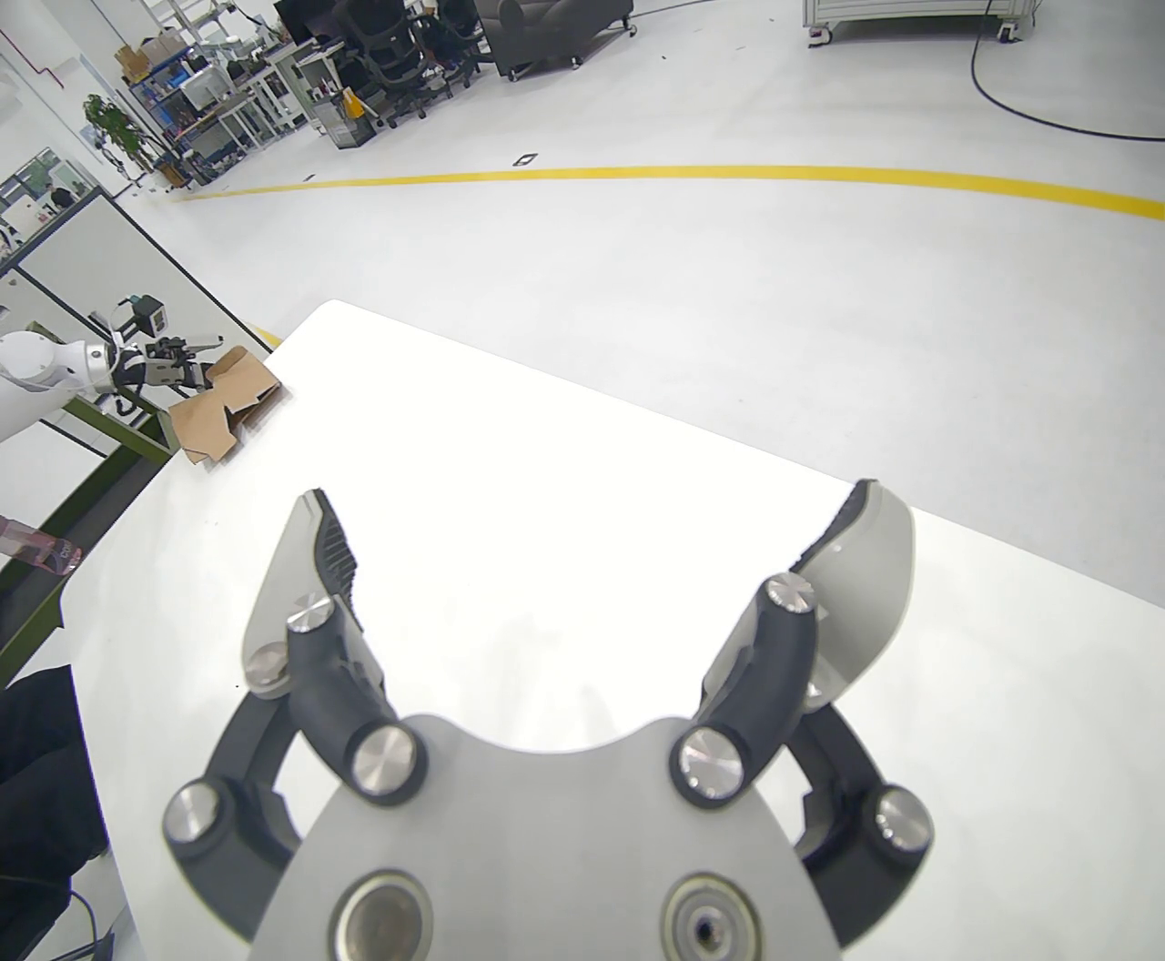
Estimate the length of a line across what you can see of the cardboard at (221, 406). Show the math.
Actual size ~ 15.1 cm
Edge pixels: (182, 446), (263, 366)
Size in the image = sqrt((263 - 182)**2 + (446 - 366)**2) = 114 px
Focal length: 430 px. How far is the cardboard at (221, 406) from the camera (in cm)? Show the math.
Depth = focal length * actual size / size in the image = 430 * 15.1 / 114 = 57.0 cm
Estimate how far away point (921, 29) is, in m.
1.951
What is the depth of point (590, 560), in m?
0.325
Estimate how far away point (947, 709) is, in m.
0.210
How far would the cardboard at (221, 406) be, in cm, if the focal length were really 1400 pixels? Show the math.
Depth = focal length * actual size / size in the image = 1400 * 15.1 / 114 = 185.4 cm
